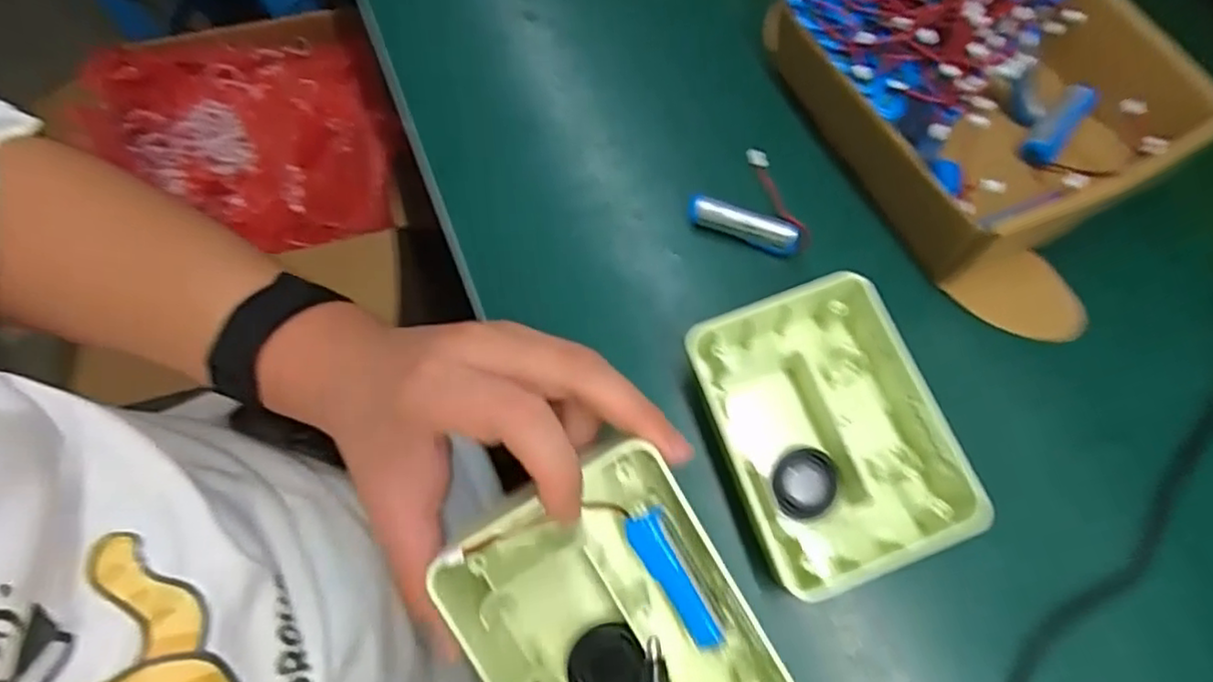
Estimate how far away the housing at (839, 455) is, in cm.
34.9
